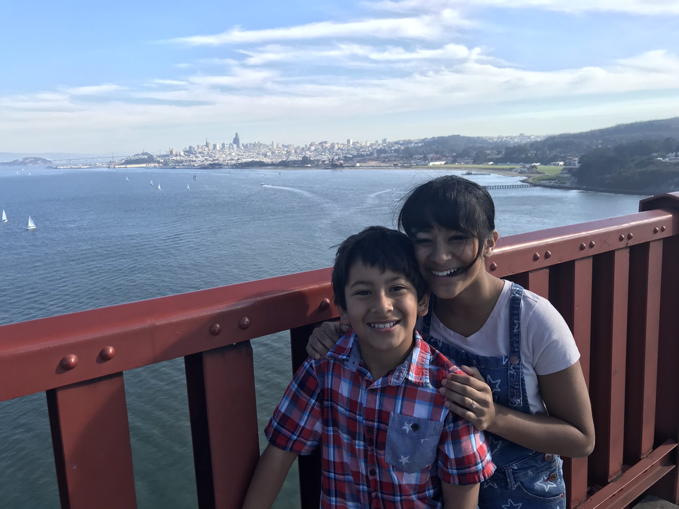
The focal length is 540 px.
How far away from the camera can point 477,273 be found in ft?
4.25

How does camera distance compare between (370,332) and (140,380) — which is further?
(140,380)

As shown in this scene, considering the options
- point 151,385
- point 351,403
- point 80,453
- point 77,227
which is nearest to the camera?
point 80,453

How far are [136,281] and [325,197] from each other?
32.5 m

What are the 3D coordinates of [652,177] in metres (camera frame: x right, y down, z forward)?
(28.31, -6.99, 48.59)

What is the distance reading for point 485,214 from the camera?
1.27 metres

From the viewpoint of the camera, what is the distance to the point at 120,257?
1138 inches

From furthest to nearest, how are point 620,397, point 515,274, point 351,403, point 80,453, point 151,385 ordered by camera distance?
point 151,385 → point 620,397 → point 515,274 → point 351,403 → point 80,453

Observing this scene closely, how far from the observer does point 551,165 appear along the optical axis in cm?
7500

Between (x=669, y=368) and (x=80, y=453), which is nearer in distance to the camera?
(x=80, y=453)

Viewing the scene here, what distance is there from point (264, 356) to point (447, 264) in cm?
1367

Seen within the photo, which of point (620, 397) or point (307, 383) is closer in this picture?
point (307, 383)

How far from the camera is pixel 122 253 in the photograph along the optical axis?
99.6ft

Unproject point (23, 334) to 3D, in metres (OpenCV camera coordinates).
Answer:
(-0.50, 0.13, 0.85)

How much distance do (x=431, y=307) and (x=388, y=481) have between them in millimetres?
463

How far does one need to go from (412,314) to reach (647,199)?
4.69 feet

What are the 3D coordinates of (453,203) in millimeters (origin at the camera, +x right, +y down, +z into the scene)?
(265, -119, 1251)

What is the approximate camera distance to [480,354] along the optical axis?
1279 mm

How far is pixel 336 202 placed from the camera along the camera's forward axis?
48562mm

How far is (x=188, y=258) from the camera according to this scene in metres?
27.6

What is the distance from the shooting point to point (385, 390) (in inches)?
44.2

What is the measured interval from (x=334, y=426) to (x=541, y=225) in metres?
36.5

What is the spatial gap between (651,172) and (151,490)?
5123 centimetres
